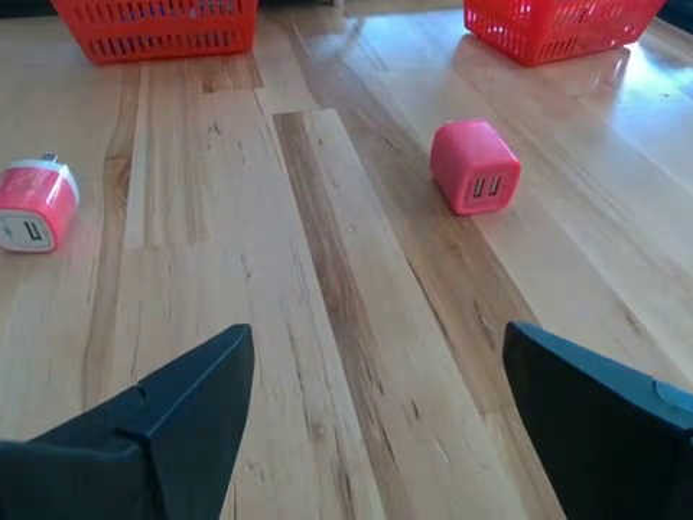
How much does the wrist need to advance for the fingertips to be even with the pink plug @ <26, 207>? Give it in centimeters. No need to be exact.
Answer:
Approx. 10 centimeters.
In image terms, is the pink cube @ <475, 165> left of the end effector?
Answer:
Nope.
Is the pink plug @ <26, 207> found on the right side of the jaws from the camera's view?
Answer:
Nope.
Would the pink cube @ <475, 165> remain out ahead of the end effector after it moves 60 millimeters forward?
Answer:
Yep.
